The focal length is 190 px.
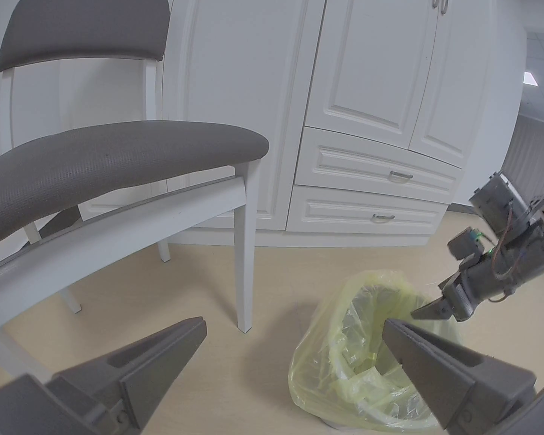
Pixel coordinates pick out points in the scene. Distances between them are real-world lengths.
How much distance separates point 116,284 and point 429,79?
121.5cm

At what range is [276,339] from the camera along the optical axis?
1.392ft

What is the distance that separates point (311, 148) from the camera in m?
0.561

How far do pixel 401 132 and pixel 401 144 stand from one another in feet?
0.150

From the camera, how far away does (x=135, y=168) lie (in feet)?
0.388

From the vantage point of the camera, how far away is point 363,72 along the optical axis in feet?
1.486

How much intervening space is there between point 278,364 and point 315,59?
2.528 feet

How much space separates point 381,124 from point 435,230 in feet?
2.172

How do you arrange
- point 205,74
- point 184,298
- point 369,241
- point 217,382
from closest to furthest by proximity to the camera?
point 217,382, point 205,74, point 184,298, point 369,241

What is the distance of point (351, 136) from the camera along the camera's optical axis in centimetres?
54.8

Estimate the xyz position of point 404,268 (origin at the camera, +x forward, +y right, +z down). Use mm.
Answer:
(689, 552, 212)

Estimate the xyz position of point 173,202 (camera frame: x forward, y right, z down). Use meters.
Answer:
(0.179, -0.095, -0.015)

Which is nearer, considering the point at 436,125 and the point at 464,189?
the point at 436,125

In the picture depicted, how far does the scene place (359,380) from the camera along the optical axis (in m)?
0.154

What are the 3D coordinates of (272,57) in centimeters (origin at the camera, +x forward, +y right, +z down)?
(42.8, -0.7, -42.0)

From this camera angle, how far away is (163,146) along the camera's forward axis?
13.9 centimetres

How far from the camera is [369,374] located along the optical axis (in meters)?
0.160

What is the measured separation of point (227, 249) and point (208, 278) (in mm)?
150

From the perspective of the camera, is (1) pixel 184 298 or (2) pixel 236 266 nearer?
(2) pixel 236 266

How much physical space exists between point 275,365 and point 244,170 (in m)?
0.411

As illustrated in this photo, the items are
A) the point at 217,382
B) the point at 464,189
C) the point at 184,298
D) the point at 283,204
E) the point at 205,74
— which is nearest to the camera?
the point at 217,382

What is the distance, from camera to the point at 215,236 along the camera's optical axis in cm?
70.2
